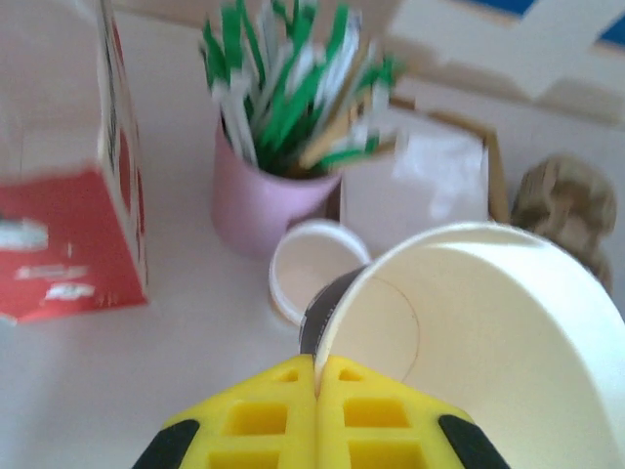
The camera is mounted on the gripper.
| point 118,290 camera range | 0.307 m |
| est. distance point 451,345 to point 136,219 | 0.227 m |
| depth excess of point 410,188 over point 136,219 | 0.191 m |
| point-to-point distance point 412,260–point 410,188 | 0.349 m |
